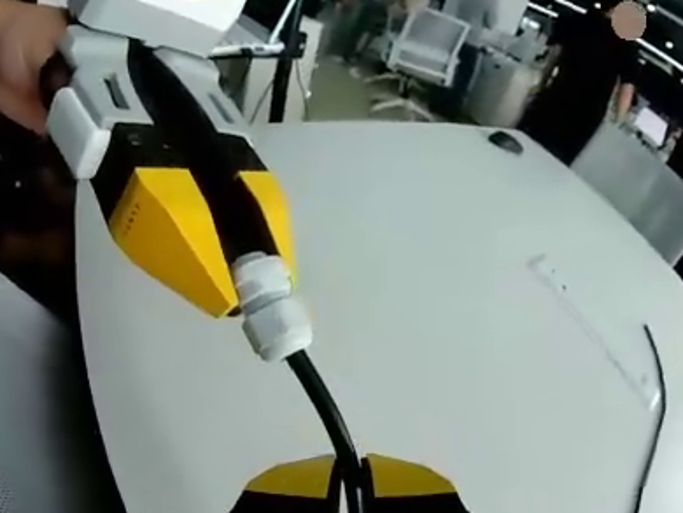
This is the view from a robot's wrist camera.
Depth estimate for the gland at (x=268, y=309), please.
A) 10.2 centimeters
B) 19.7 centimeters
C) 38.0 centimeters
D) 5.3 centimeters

A)

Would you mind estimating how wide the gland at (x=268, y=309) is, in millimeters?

17 millimeters

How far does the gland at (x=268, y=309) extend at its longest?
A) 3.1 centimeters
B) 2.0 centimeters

A)

